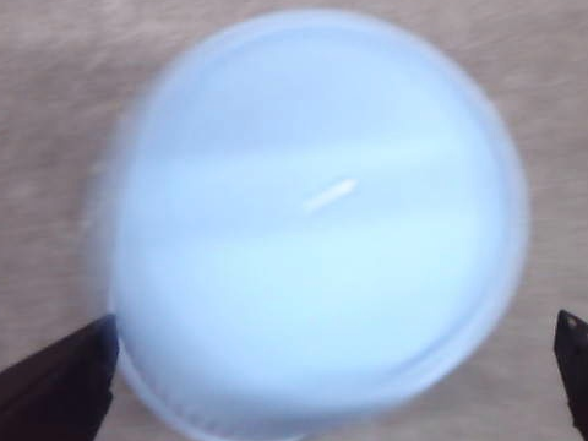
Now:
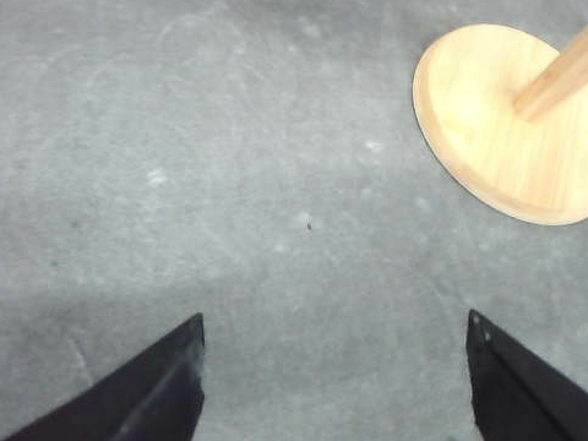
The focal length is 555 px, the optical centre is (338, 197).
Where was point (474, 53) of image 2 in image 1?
out of view
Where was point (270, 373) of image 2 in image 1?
out of view
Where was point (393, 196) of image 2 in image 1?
out of view
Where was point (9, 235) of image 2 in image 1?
out of view
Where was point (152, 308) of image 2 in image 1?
out of view
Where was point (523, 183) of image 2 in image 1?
out of view
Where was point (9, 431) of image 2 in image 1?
out of view
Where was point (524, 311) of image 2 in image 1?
out of view
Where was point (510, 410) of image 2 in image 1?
on the gripper
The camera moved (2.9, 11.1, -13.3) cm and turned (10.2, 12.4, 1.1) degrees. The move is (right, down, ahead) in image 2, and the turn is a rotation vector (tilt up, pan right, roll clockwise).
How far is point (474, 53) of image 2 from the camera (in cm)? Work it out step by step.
Same point in image 1: out of view, so can't triangulate
Depth by eye: about 38.5 cm
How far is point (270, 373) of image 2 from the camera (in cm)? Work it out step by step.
Same point in image 1: out of view, so can't triangulate
Depth by eye: about 25.3 cm
